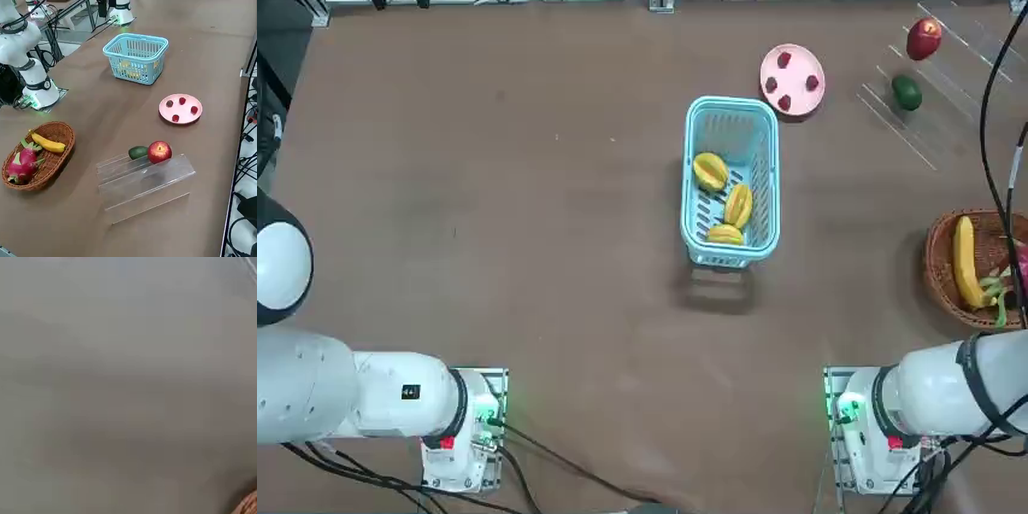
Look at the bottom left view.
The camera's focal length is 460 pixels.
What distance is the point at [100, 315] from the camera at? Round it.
approximately 25 inches

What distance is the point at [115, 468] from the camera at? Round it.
approximately 27 inches

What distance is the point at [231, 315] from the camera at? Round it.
approximately 24 inches

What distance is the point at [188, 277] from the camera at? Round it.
approximately 24 inches

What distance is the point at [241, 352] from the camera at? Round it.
approximately 25 inches

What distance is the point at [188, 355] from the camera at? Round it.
approximately 25 inches

